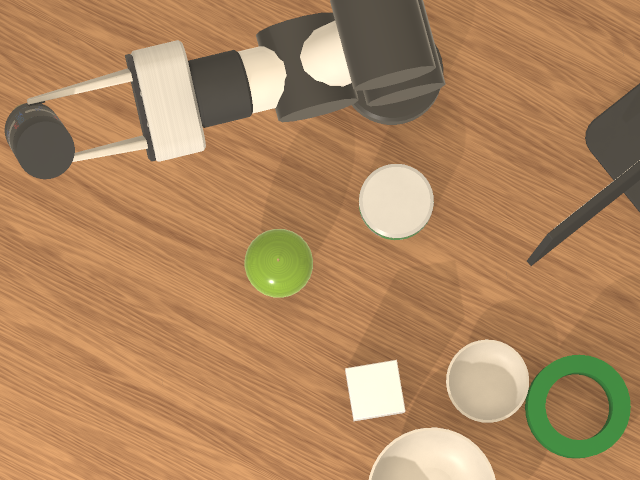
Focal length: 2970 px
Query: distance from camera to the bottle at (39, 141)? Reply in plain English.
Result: The distance from the camera to the bottle at (39, 141) is 10.0 feet.
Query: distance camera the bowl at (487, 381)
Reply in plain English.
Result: The bowl at (487, 381) is at a depth of 11.1 feet.
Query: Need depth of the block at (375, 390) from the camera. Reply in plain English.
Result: The block at (375, 390) lies at roughly 10.9 feet from the camera.
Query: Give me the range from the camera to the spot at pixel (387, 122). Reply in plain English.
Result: The spot at pixel (387, 122) sits 11.1 feet from the camera.
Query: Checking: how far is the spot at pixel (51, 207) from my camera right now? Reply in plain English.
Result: Seen from the camera, the spot at pixel (51, 207) lies at a depth of 11.2 feet.
